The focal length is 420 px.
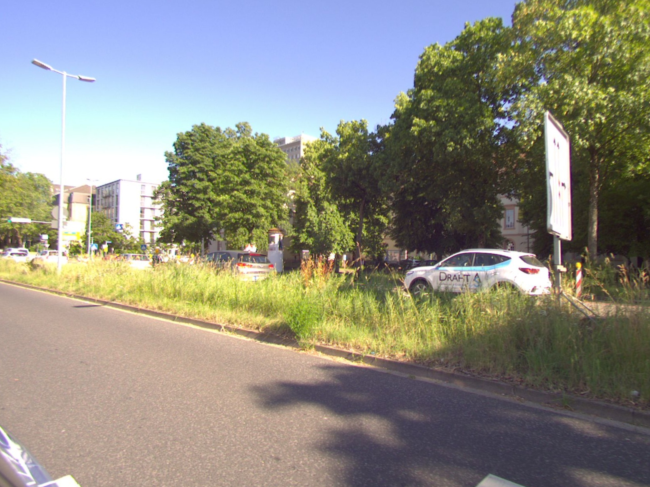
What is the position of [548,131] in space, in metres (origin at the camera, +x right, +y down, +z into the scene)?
(3.00, -1.46, 5.44)

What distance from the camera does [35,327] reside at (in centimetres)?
857

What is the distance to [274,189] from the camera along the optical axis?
130 feet

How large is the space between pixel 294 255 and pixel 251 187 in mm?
22680

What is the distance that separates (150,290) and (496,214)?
17.6 m

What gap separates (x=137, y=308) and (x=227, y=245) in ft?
171

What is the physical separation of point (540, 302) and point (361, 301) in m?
2.87

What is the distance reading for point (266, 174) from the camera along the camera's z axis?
1485 inches

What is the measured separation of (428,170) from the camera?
2400 cm

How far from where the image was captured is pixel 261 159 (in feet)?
123

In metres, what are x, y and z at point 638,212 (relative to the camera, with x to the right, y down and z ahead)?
(21.64, -2.07, 27.76)

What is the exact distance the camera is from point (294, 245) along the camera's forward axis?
5967cm

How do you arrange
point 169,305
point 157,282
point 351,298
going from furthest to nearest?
point 157,282 → point 169,305 → point 351,298

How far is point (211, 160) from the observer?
1931 inches

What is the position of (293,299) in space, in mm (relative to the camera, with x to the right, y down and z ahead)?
(-551, 962, 7359)

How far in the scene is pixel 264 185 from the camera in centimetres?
3774

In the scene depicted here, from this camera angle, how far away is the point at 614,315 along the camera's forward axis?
193 inches

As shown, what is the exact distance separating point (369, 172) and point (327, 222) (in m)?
33.8

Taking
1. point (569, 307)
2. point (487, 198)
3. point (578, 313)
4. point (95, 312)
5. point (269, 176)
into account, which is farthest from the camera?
point (269, 176)

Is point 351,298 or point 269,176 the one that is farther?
point 269,176

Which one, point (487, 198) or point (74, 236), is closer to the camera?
point (487, 198)

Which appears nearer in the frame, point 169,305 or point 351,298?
point 351,298

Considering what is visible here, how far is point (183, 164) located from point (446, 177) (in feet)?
112
